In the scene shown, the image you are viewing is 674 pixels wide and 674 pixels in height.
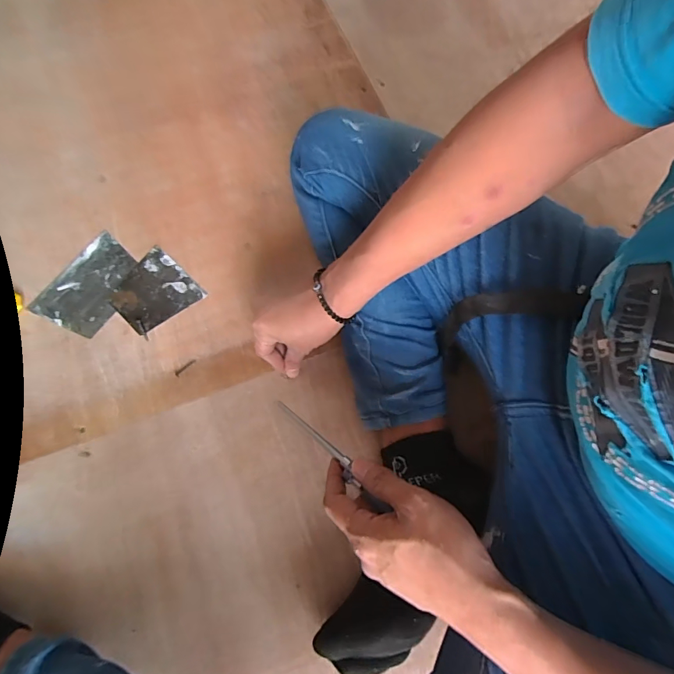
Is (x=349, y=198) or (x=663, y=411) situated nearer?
(x=663, y=411)

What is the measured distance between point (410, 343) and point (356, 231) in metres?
0.133

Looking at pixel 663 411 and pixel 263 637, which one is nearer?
pixel 663 411

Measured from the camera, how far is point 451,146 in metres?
0.318

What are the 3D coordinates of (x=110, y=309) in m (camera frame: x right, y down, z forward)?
(-0.296, -0.036, 0.553)

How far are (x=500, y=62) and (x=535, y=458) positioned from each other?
666mm

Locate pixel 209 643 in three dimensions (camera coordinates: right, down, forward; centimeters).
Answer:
(-12.9, 31.0, 42.9)

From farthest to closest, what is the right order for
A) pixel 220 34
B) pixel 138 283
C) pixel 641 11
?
1. pixel 220 34
2. pixel 138 283
3. pixel 641 11

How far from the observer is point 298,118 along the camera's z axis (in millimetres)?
667

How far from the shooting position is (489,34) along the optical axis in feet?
2.356

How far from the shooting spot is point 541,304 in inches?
14.61

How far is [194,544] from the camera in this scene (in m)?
0.460

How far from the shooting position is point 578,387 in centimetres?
32.0

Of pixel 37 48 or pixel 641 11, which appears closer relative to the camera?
pixel 641 11

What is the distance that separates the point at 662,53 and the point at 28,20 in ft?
2.995

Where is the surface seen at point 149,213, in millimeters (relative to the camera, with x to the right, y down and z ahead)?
(-263, -173, 595)

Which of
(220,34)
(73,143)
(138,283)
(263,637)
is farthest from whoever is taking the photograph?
(220,34)

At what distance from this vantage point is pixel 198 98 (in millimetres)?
656

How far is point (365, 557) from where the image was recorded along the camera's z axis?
0.990 ft

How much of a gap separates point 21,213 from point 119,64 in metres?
0.305

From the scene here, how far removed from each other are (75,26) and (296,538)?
2.907 ft

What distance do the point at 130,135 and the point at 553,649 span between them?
2.490ft

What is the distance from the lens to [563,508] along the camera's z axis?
0.325 m
